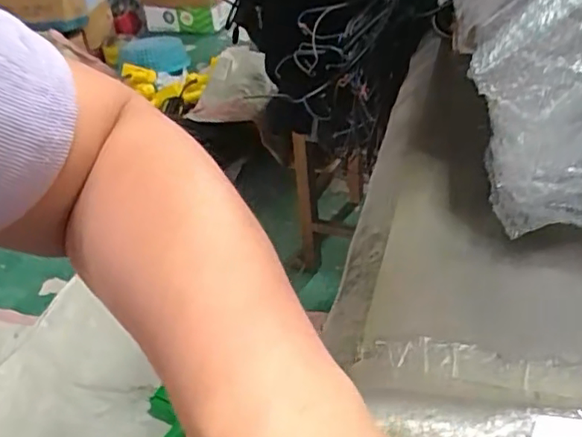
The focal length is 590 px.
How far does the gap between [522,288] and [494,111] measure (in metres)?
0.097

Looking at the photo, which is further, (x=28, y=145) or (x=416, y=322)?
(x=416, y=322)

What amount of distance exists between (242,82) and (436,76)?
1445 mm

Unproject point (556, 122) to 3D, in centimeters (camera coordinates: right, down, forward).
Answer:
(14.1, -5.1, 30.6)

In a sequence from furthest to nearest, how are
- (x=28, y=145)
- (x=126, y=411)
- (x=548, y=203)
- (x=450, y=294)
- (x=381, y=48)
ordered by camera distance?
(x=126, y=411)
(x=381, y=48)
(x=548, y=203)
(x=450, y=294)
(x=28, y=145)

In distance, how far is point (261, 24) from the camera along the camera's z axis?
1072mm

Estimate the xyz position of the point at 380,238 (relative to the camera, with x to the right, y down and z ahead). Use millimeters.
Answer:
(53, 12, 346)

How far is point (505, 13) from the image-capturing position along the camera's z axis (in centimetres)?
35.5

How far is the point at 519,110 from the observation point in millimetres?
304

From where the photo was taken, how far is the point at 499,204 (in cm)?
33.7

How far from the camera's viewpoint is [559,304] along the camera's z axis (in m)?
0.280

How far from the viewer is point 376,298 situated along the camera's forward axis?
1.004ft

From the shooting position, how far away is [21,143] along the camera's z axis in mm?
220

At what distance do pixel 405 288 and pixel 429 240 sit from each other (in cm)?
3.9

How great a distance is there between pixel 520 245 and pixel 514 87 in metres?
0.085

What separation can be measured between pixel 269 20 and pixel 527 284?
33.39 inches

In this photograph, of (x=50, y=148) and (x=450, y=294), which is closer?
(x=50, y=148)

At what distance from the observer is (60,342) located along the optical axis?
1.288 metres

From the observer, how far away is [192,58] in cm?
249.1

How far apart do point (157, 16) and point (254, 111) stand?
1122 millimetres

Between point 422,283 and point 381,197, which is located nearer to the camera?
point 422,283

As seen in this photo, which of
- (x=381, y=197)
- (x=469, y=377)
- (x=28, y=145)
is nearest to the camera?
(x=28, y=145)

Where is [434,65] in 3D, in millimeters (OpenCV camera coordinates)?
(128, -135, 517)
